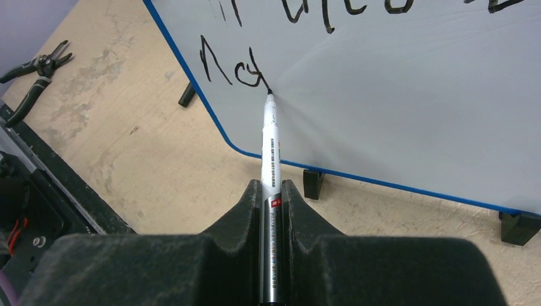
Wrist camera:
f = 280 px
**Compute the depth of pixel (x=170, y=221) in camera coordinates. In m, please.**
It's about 0.299 m away.

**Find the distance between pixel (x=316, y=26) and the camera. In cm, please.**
About 13.4 cm from the camera.

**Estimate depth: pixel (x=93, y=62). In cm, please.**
44.5 cm from the camera.

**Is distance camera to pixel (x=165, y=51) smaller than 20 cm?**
no

